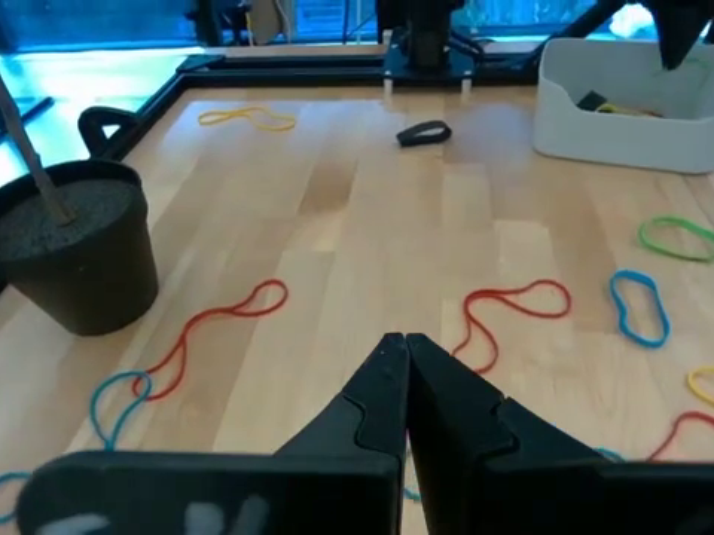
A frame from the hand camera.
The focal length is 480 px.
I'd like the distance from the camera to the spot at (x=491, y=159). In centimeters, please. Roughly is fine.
It's 53 centimeters away.
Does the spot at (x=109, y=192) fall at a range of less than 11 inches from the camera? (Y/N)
N
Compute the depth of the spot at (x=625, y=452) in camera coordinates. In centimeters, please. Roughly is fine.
Around 28 centimeters.
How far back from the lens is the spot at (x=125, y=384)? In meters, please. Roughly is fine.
Close to 0.34 meters.
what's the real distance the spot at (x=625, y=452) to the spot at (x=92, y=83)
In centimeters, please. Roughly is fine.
approx 361 centimeters
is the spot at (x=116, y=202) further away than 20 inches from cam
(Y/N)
N
